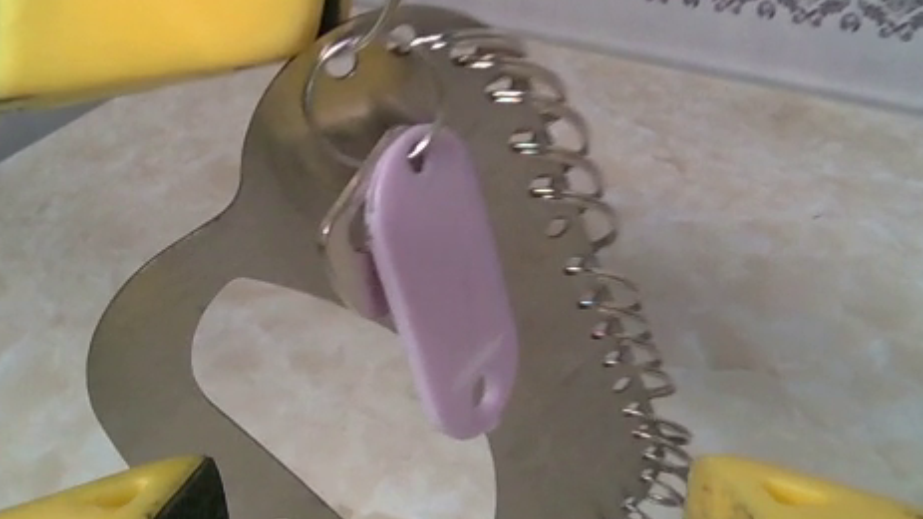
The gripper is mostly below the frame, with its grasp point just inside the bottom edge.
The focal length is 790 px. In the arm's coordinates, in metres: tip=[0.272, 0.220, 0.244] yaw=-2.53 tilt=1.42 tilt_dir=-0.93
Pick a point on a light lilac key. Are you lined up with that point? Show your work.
Light lilac key: at (445, 280)
Where the gripper would land if it went straight down: below the image
Error right in the image ~ 0.001 m
Error up in the image ~ 0.027 m
Image right, in the arm's axes = (cos(yaw), sin(yaw)) = (cos(-2.53), sin(-2.53)) = (-0.819, -0.574)
Image up, in the arm's axes = (-sin(yaw), cos(yaw)) = (0.574, -0.819)
Move = error right * image right + error up * image up = 0.001 * (-0.819, -0.574) + 0.027 * (0.574, -0.819) = (0.015, -0.023) m
Target = tip + move = (0.272, 0.220) + (0.015, -0.023) = (0.287, 0.197) m
Length of the move = sqrt(0.015**2 + (-0.023)**2) = 0.027 m
Lined up (within 0.02 m)? 0.027 >= 0.02, so no
